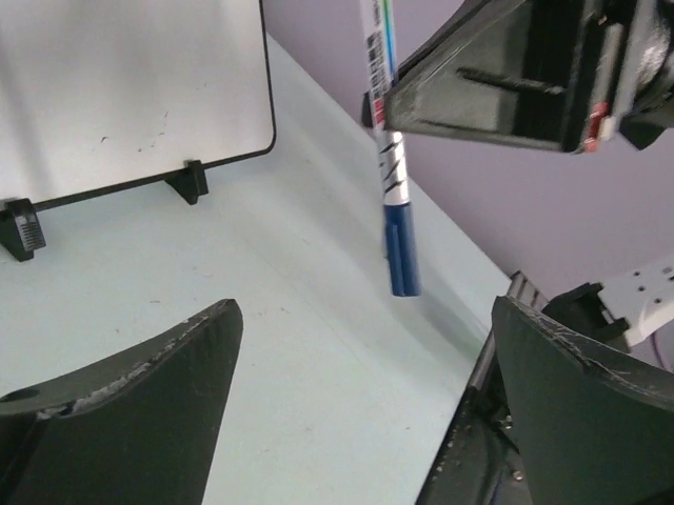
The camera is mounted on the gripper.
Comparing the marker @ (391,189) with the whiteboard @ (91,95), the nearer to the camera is the marker.
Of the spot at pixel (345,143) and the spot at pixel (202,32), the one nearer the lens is the spot at pixel (202,32).
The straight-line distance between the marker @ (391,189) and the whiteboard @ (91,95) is twenty-six centimetres.
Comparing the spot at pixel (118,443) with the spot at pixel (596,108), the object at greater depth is the spot at pixel (596,108).
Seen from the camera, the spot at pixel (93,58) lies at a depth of thirty-two centimetres.
